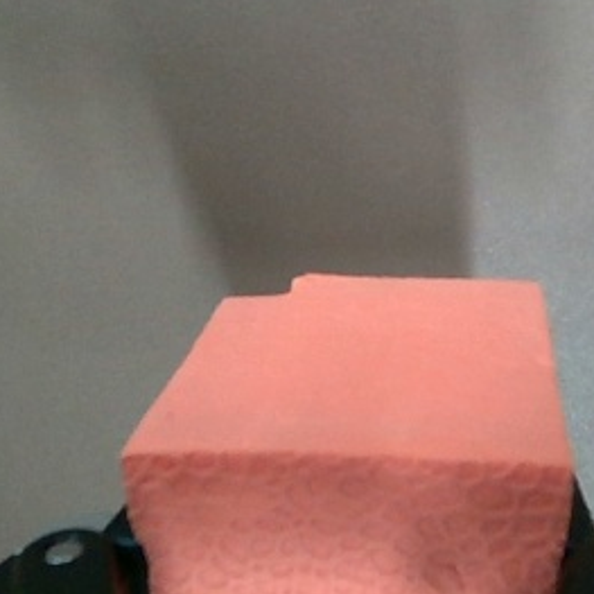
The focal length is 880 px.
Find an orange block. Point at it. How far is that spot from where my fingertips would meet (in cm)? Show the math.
Where the fingertips would meet: pixel (372, 501), depth ≈ 16.4 cm
Orange block: pixel (346, 470), depth ≈ 11.3 cm
Ahead = object depth - fingertip depth = 11.3 - 16.4 = -5.1 cm
Right of the fingertips ≈ 0.0 cm
Down from the fingertips ≈ -2.4 cm
Distance = sqrt(ahead^2 + right^2 + down^2) = sqrt((-5.1)^2 + 0.0^2 + (-2.4)^2) = 5.6 cm
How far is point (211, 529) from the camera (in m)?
0.12
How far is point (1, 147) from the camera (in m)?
0.22
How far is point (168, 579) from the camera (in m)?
0.12
